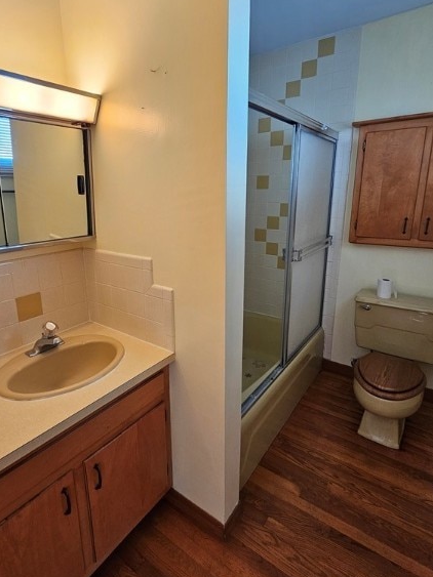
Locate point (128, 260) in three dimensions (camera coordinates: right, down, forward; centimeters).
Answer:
(-39, -12, 135)

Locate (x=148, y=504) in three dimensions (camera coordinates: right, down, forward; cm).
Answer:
(-30, 92, 138)

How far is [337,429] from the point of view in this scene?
2.07 meters

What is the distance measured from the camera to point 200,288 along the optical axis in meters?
1.16

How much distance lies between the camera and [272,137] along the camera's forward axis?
2055mm

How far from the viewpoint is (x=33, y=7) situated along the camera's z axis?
1.14 meters

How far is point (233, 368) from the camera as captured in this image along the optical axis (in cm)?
127

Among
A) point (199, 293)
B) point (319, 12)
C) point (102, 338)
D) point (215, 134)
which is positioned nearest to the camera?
point (215, 134)

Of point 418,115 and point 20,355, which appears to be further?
point 418,115

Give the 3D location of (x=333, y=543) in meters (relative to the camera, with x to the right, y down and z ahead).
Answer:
(0.48, 1.07, 1.44)

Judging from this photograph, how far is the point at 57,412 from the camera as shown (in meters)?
0.96

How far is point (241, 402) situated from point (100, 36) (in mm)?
1669

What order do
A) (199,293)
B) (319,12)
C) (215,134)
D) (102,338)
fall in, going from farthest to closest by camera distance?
(319,12), (102,338), (199,293), (215,134)

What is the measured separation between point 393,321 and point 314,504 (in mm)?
1181

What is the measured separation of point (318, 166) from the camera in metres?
2.04

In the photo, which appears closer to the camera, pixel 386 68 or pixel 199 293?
pixel 199 293

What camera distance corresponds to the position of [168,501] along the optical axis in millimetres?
1557

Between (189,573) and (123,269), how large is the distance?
4.08 feet

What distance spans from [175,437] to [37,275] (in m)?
0.95

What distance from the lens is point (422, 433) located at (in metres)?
2.07

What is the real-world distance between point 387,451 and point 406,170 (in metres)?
1.67

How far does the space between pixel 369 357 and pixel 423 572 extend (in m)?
1.04

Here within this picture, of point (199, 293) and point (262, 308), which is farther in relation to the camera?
point (262, 308)
